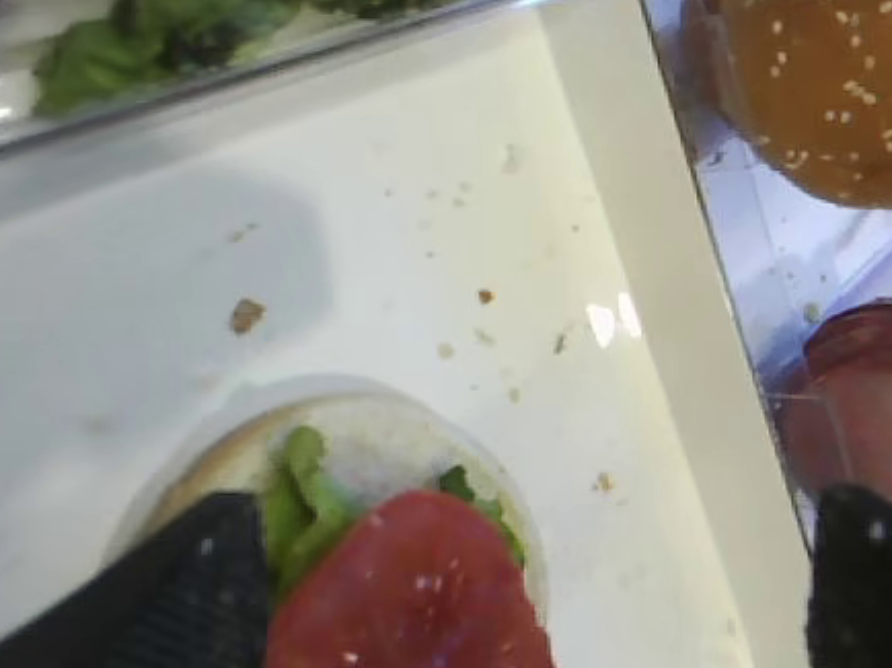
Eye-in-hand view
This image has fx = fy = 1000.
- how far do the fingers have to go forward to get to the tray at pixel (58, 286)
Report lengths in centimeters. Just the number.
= 5.4
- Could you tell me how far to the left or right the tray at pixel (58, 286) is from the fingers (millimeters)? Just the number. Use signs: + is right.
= -78
